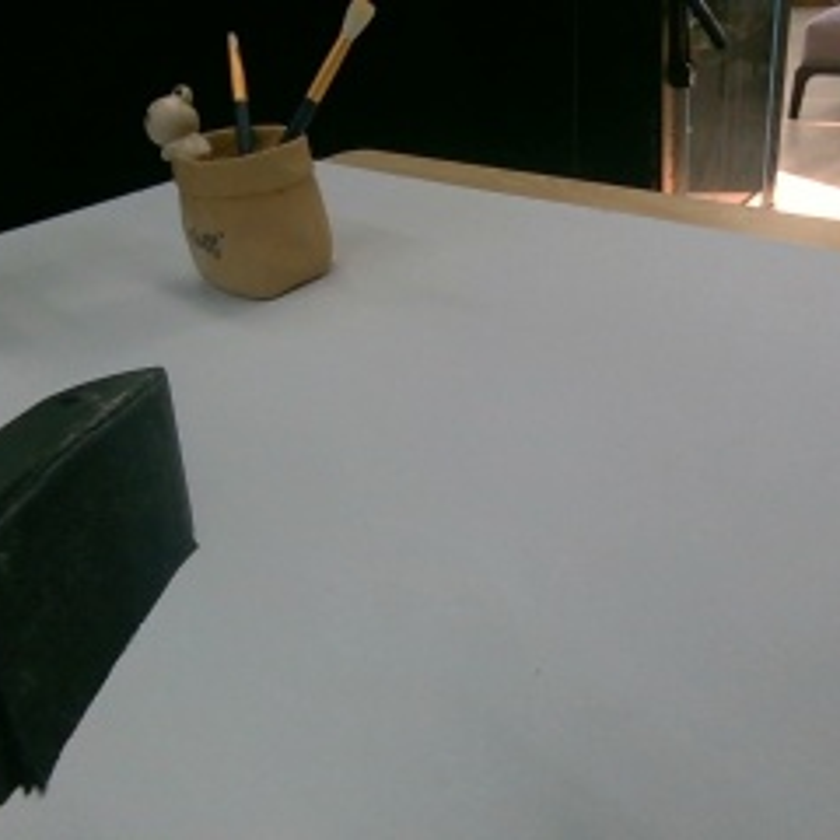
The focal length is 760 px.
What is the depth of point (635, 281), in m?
0.384
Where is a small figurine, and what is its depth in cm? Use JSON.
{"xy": [173, 120], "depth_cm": 39.1}
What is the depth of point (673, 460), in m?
0.256
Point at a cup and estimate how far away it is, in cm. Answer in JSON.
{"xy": [257, 225], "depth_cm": 39.4}
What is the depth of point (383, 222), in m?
0.506
